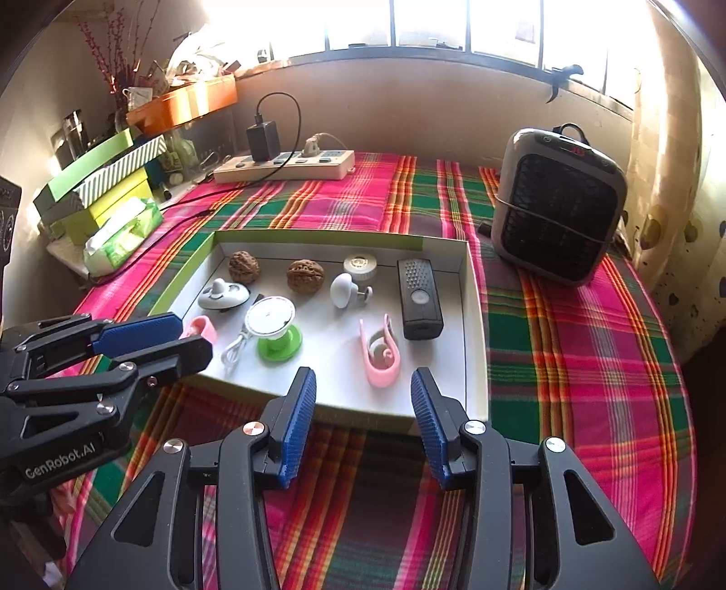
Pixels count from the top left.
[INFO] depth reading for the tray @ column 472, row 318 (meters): 0.176
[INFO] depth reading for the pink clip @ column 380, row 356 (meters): 0.174
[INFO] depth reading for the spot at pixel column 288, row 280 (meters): 0.217
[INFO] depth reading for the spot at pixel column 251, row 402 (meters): 0.152
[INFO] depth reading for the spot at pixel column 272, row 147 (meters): 0.406
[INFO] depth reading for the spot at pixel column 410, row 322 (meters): 0.178
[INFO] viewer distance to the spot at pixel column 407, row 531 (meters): 0.112
